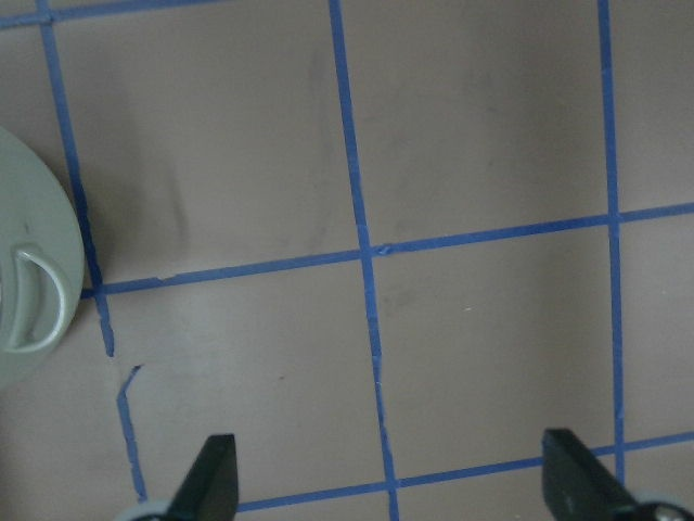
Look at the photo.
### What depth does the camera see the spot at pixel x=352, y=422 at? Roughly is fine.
20 in

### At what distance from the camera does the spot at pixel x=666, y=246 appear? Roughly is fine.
19 in

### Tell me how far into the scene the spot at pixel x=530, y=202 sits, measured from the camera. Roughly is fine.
18 in

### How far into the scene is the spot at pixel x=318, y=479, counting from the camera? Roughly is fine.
20 in

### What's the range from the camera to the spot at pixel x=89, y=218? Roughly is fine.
18 in

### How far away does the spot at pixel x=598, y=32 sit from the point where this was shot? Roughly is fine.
18 in

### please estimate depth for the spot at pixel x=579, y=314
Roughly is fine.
19 in

